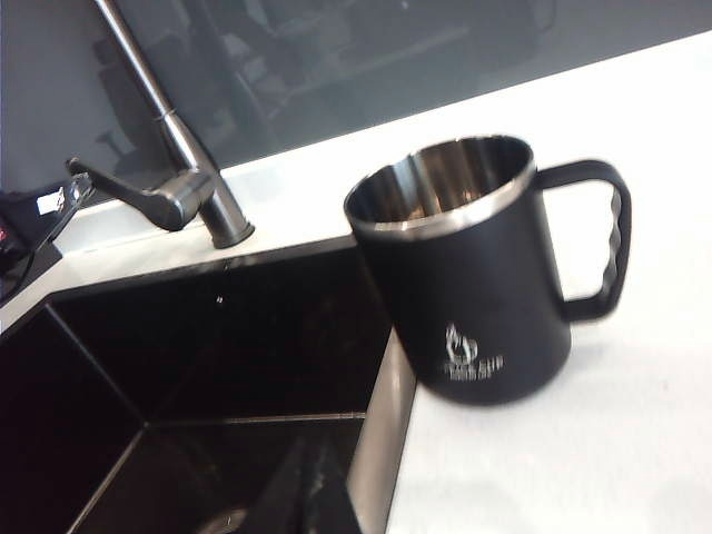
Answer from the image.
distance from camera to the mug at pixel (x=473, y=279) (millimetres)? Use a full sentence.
The camera's distance to the mug at pixel (x=473, y=279) comes out to 199 millimetres.
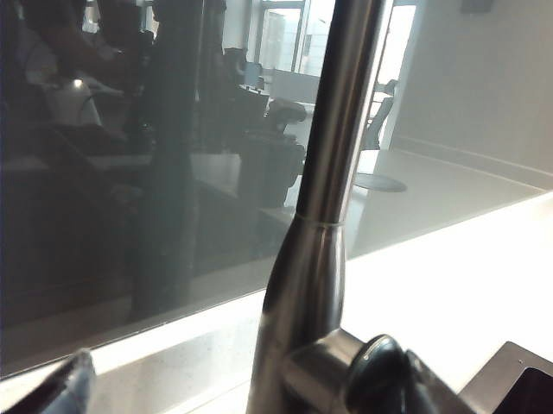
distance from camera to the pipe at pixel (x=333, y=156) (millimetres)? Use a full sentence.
The camera's distance to the pipe at pixel (x=333, y=156) comes out to 166 millimetres.
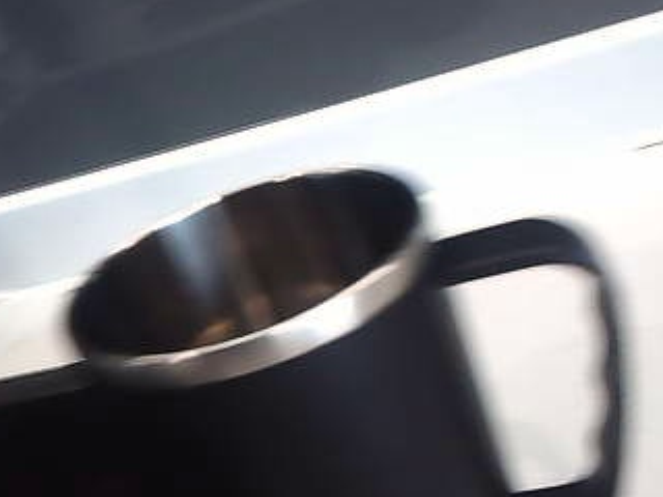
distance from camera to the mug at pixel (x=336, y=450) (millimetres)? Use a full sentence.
The camera's distance to the mug at pixel (x=336, y=450) comes out to 176 millimetres.
